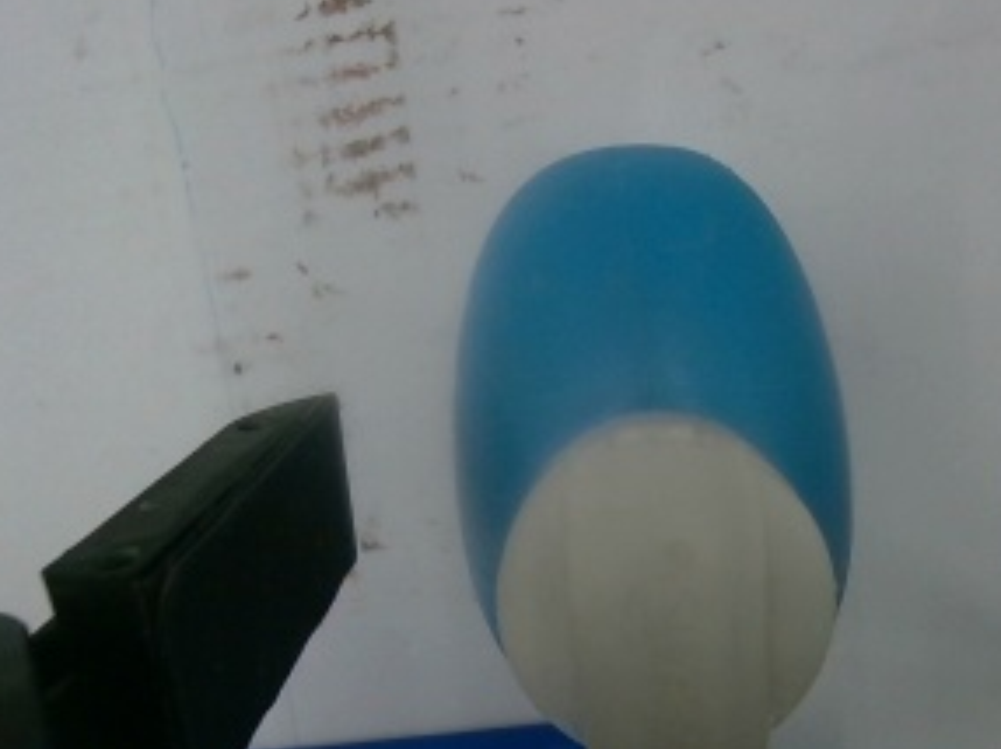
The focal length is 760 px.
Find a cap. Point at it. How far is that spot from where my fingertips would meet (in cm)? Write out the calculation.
Where the fingertips would meet: at (671, 430), depth ≈ 11.4 cm
Cap: at (666, 596), depth ≈ 6.4 cm
Ahead = object depth − fingertip depth = 6.4 − 11.4 = -5.0 cm
Right of the fingertips ≈ -0.4 cm
Down from the fingertips ≈ 1.1 cm
Distance = √(ahead² + right² + down²) = √((-5.0)² + (-0.4)² + 1.1²) = 5.1 cm
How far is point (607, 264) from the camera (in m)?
0.09
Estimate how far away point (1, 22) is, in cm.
23.9
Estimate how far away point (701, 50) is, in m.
0.24
